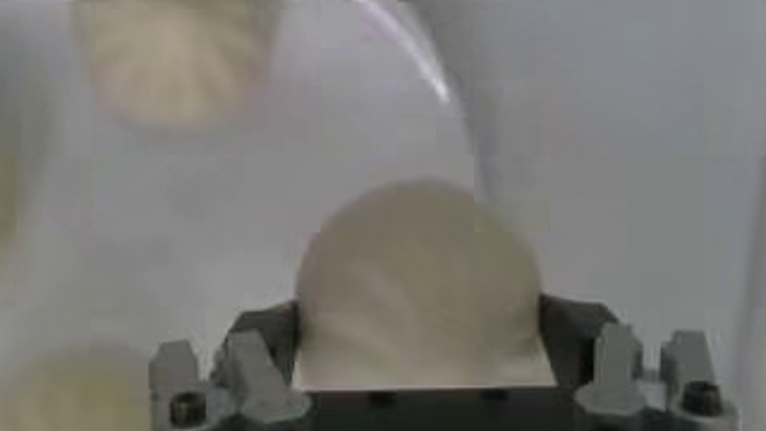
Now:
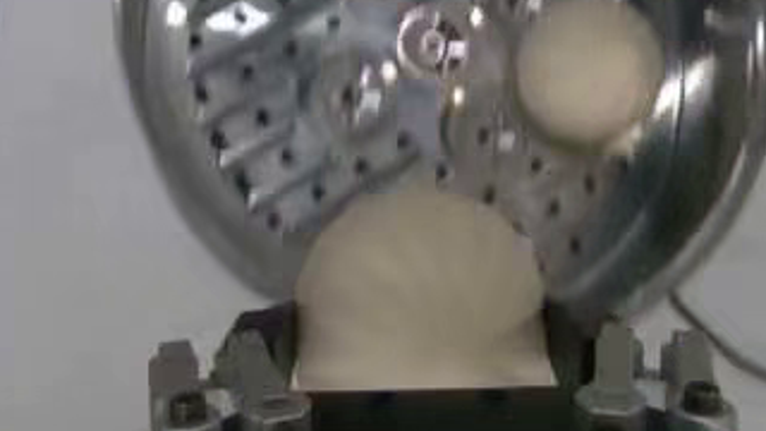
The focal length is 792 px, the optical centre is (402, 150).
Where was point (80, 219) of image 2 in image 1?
out of view
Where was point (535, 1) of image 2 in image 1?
out of view
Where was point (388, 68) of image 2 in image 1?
out of view
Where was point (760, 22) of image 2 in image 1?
out of view
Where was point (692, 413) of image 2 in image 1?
on the gripper
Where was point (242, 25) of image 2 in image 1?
out of view
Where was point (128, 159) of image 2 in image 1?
out of view
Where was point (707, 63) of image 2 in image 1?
out of view
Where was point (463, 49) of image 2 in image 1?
out of view
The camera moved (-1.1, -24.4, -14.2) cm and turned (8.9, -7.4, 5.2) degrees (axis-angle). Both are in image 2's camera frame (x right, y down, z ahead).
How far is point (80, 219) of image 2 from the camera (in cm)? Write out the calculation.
Match in image 1: out of view, so can't triangulate
Depth by eye ≈ 49.7 cm
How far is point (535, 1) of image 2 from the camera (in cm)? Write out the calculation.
Match in image 1: out of view, so can't triangulate
Depth by eye ≈ 42.0 cm
